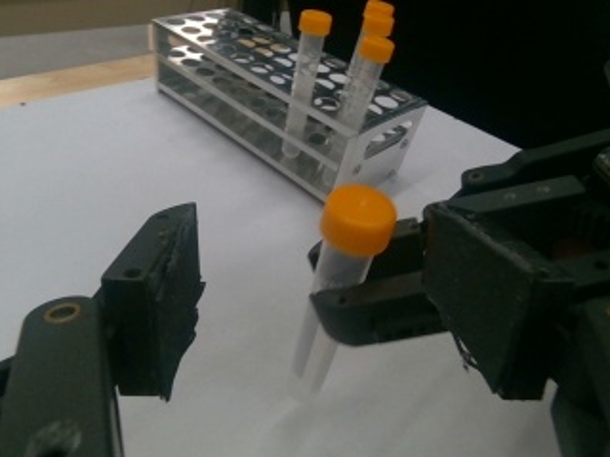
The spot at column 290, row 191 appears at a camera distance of 34.0cm.
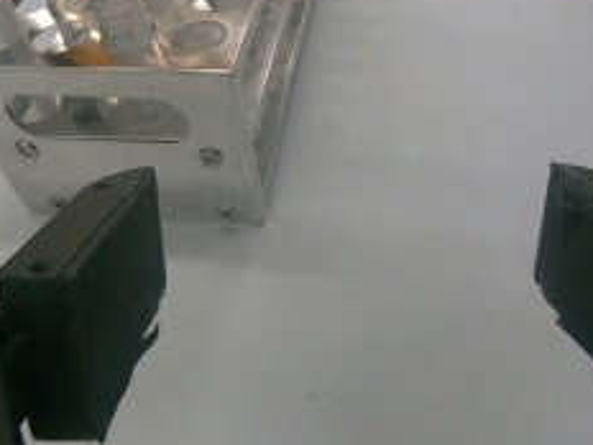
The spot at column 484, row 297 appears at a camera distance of 19.0cm.
